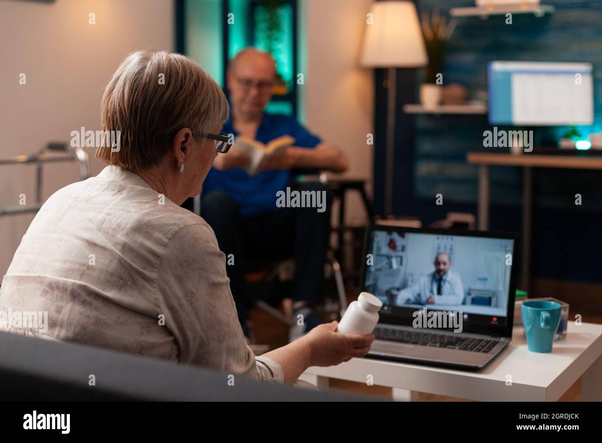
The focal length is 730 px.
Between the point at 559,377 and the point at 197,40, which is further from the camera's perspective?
the point at 197,40

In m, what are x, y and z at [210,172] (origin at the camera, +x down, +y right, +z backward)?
(-0.21, -0.39, -3.13)

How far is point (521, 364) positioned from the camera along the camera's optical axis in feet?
4.94

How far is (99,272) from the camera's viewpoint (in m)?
1.00

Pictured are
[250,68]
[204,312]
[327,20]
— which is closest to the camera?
[204,312]

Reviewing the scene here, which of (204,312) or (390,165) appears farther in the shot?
(390,165)

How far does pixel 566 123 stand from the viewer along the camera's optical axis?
4.04 meters

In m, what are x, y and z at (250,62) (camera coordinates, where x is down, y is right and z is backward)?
(-0.71, -0.23, -3.25)

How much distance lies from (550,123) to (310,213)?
1.80 meters

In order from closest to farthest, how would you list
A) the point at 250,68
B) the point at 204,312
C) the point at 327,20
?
1. the point at 204,312
2. the point at 250,68
3. the point at 327,20

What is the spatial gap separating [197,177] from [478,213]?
349 centimetres

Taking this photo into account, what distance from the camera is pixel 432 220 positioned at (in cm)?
475

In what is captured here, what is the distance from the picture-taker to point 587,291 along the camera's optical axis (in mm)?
4246

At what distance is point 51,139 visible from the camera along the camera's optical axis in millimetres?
2979

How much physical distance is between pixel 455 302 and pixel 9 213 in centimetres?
159

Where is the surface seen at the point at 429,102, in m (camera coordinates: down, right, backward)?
(-0.74, 0.80, -4.51)

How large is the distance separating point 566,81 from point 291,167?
1.86 metres

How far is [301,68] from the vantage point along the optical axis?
169 inches

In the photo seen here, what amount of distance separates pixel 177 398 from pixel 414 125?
4322mm

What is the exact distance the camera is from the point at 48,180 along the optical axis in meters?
3.00

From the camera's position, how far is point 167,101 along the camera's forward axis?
43.2 inches

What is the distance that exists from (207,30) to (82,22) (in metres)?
0.85

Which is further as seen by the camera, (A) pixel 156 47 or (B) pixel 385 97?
(B) pixel 385 97
